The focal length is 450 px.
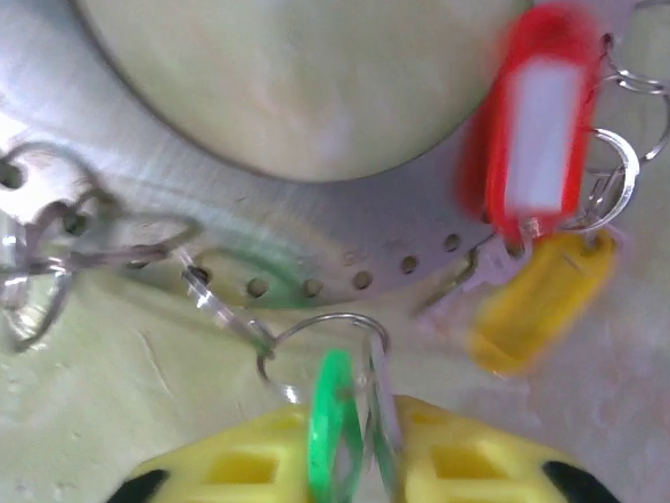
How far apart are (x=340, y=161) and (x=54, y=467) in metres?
0.086

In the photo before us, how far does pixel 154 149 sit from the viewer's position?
0.255 ft

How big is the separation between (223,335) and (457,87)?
7.2cm

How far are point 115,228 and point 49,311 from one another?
2.0 cm

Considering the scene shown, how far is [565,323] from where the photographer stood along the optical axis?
0.418 ft

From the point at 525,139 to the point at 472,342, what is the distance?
0.056 m

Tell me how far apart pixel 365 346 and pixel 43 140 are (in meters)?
0.076

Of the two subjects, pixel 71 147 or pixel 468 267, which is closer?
pixel 71 147

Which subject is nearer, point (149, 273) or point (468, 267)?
point (149, 273)

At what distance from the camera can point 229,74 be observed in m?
0.077

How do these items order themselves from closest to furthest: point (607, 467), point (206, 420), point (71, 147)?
1. point (71, 147)
2. point (206, 420)
3. point (607, 467)

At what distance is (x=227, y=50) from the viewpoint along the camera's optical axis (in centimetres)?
7.6

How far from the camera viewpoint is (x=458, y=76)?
91 mm

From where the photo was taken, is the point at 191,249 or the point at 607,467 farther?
the point at 607,467

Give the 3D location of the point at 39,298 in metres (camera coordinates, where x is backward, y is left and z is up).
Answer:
(-0.080, 0.053, -0.008)

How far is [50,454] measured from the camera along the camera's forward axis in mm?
92

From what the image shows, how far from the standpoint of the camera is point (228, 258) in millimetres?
89

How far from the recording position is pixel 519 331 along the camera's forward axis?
12.2 cm

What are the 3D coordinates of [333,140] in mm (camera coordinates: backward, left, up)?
(-87, 0, 22)

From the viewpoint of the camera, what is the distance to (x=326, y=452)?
0.064 m

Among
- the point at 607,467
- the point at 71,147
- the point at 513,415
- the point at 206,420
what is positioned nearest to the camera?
the point at 71,147

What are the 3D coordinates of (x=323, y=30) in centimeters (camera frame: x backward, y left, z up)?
(-7.9, 0.2, 4.0)
